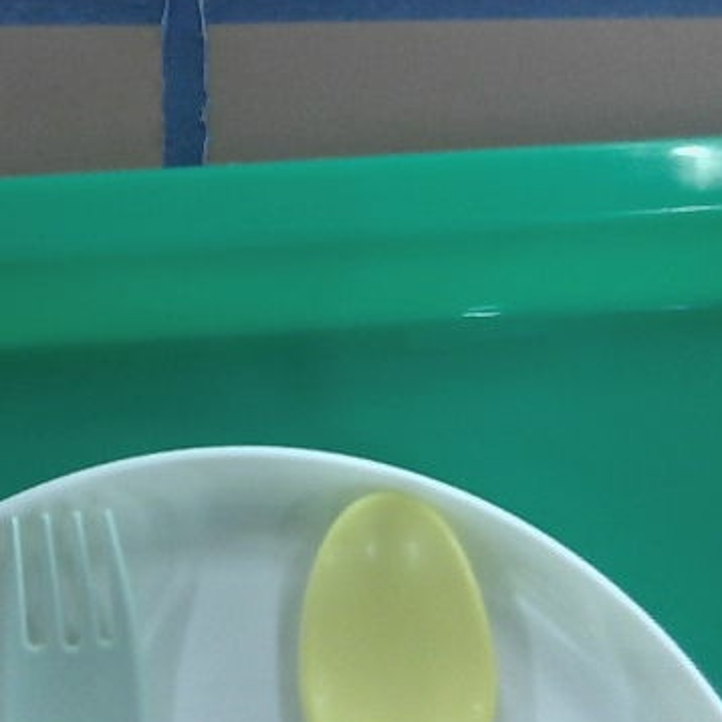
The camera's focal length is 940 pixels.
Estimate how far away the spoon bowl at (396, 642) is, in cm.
15.7
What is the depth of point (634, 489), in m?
0.181
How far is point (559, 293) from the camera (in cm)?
17.9
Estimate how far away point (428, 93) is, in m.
0.197
